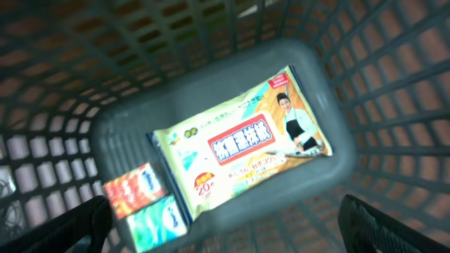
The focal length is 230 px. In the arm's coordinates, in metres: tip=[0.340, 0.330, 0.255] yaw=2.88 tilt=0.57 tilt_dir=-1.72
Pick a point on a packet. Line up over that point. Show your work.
Packet: pixel (135, 190)
Where the gripper would land: (235, 169)
Error right in the picture ≈ -0.138 m
Error up in the picture ≈ -0.030 m
Picture right, in the arm's axes = (cos(yaw), sin(yaw)) = (cos(2.88), sin(2.88)) = (-0.966, 0.259)
Picture up, in the arm's axes = (-sin(yaw), cos(yaw)) = (-0.259, -0.966)
Move = error right × picture right + error up × picture up = -0.138 × (-0.966, 0.259) + (-0.030) × (-0.259, -0.966) = (0.141, -0.007) m
Target = tip + move = (0.340, 0.330) + (0.141, -0.007) = (0.481, 0.323) m
Distance to move = √(0.141² + (-0.007)²) = 0.141 m
Lined up already (within 0.02 m)? 0.141 ≥ 0.02, so no
